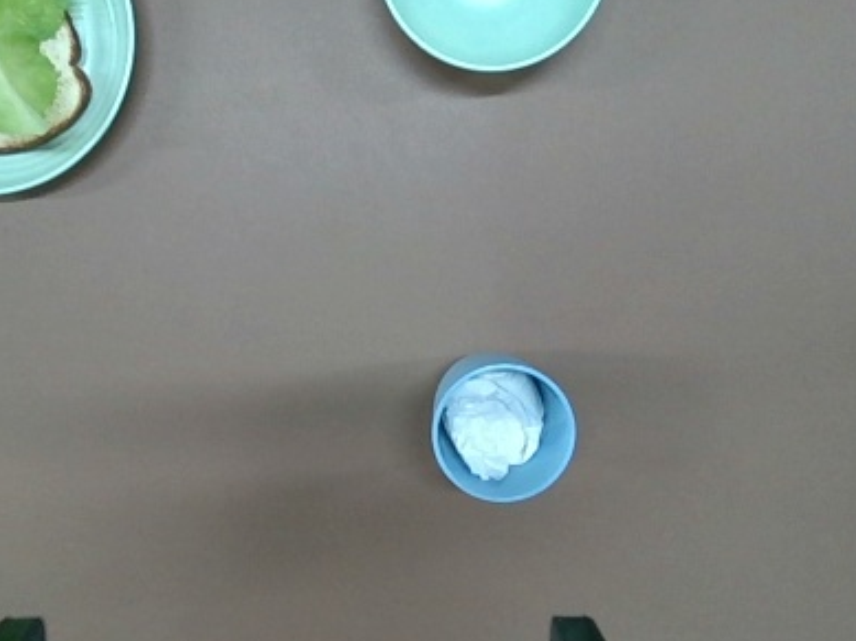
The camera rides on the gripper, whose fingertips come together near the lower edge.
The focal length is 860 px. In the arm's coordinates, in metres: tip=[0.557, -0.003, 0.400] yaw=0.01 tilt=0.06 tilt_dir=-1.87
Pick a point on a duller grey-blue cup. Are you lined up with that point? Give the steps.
Duller grey-blue cup: pixel (505, 430)
Spot straight below the gripper: (351, 317)
Offset right in the image ~ 0.091 m
Offset up in the image ~ -0.060 m
Image right, in the arm's axes = (cos(yaw), sin(yaw)) = (cos(0.01), sin(0.01)) = (1.000, 0.010)
Image up, in the arm's axes = (-sin(yaw), cos(yaw)) = (-0.010, 1.000)
Move = offset right * image right + offset up * image up = 0.091 * (1.000, 0.010) + (-0.060) * (-0.010, 1.000) = (0.092, -0.059) m
New position = tip + move = (0.557, -0.003) + (0.092, -0.059) = (0.649, -0.062) m
Distance to move = sqrt(0.092**2 + (-0.059)**2) = 0.109 m
Lined up (within 0.02 m)? 0.109 >= 0.02, so no
